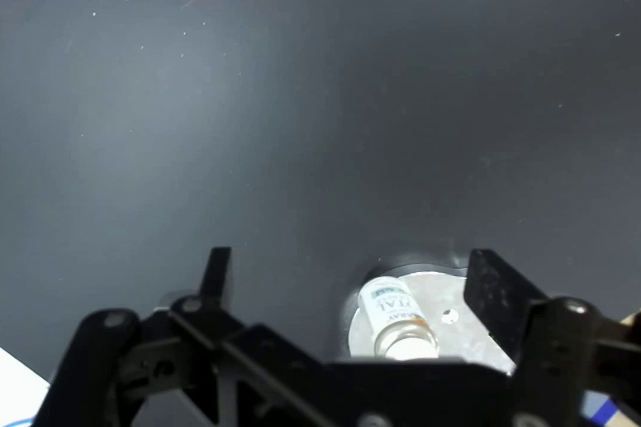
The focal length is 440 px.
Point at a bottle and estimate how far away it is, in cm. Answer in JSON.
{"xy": [403, 338], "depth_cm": 32.7}
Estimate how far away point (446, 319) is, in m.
0.429
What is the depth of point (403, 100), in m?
0.380
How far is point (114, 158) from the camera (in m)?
0.401
